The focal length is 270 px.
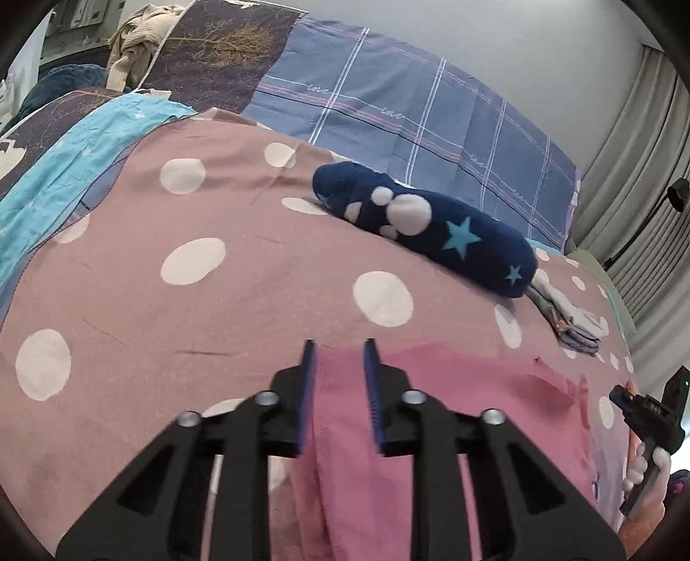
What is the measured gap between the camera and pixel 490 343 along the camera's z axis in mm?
271

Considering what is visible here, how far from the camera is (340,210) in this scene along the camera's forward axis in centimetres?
38.8

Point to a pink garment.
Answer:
[475, 397]

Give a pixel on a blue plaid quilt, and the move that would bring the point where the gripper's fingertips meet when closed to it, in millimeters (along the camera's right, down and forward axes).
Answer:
(410,99), offset (228, -637, 586)

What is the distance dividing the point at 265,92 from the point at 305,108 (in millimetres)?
146

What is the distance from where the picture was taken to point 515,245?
310 mm

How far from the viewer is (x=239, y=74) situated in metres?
0.613

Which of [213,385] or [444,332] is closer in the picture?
[213,385]

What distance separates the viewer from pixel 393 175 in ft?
2.476

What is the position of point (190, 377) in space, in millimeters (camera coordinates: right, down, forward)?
(-105, 67, 153)

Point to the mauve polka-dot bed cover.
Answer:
(242, 311)

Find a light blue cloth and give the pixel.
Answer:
(65, 173)

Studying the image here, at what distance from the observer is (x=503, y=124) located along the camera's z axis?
30.54 inches

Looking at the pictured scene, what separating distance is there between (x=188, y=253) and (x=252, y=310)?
9.9cm

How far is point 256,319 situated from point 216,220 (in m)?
0.148

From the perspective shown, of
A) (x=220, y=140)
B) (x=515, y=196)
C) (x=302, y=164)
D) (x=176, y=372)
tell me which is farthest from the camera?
(x=515, y=196)

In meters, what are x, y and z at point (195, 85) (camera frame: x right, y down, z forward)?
(-0.475, -0.630, 0.583)

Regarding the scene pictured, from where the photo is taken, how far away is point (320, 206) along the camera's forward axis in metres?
0.402

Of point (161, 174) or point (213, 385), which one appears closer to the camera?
point (213, 385)

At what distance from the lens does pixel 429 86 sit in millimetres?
708

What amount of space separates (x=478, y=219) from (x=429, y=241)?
78 millimetres
